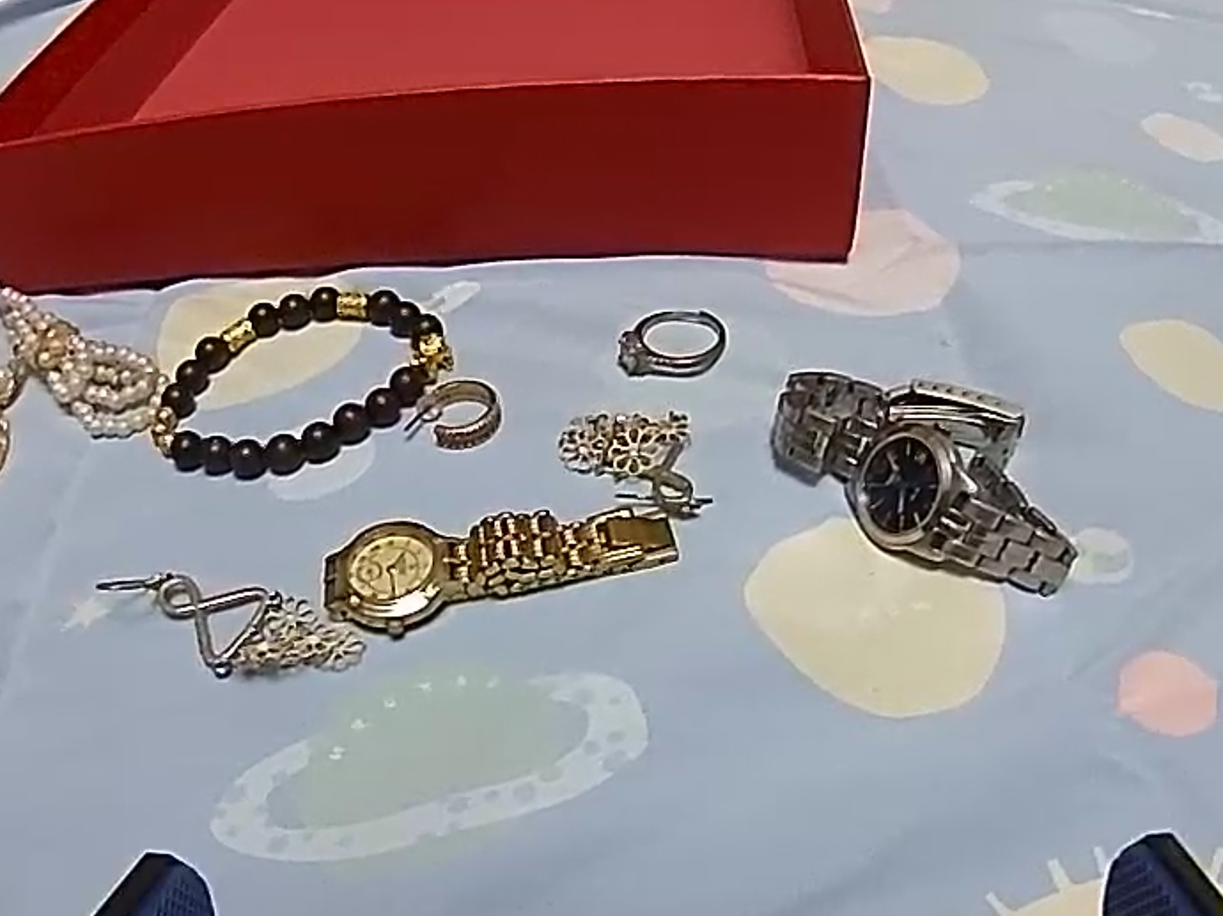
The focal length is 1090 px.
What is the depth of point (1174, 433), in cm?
21.9
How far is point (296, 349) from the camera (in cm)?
24.8
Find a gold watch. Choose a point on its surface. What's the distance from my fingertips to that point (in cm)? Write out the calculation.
Where the fingertips would meet: at (658, 832), depth ~ 12.9 cm
Gold watch: at (500, 560), depth ~ 20.0 cm
Ahead = object depth - fingertip depth = 20.0 - 12.9 = 7.1 cm
Right of the fingertips ~ -2.9 cm
Down from the fingertips ~ -3.1 cm
Total distance = sqrt(ahead**2 + right**2 + down**2) = sqrt(7.1**2 + (-2.9)**2 + (-3.1)**2) = 8.3 cm
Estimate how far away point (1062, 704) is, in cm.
17.8
